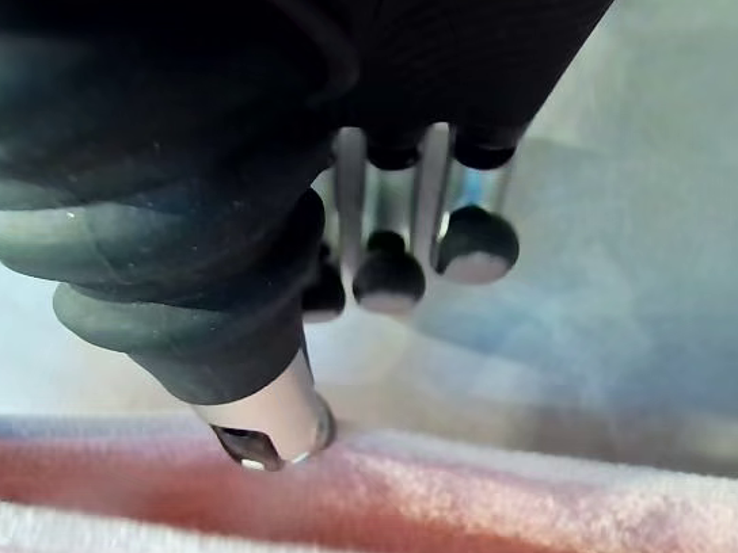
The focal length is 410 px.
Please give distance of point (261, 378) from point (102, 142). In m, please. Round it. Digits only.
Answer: 0.05
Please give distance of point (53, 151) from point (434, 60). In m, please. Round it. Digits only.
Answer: 0.06
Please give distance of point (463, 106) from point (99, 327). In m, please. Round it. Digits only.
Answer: 0.07
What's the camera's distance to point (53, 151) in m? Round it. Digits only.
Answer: 0.04
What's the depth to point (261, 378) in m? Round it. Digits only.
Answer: 0.08
